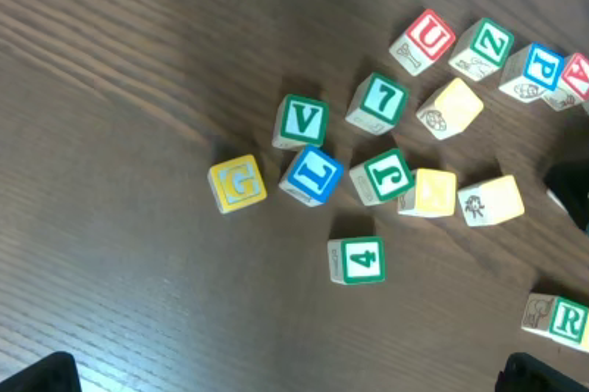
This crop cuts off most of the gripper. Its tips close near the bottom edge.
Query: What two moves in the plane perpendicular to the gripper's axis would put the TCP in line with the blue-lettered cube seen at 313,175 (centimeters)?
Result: 1.9 cm right and 4.6 cm down
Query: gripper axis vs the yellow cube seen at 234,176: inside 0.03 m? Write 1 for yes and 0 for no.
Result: 0
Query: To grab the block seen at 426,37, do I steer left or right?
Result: right
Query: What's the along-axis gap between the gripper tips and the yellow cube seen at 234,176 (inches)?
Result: 8.5 in
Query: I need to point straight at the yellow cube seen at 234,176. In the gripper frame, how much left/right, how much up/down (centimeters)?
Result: 3.3 cm left and 4.3 cm down
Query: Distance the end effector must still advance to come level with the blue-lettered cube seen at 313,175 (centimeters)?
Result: 22.6 cm
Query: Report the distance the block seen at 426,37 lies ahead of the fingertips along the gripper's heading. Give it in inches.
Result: 11.6 in
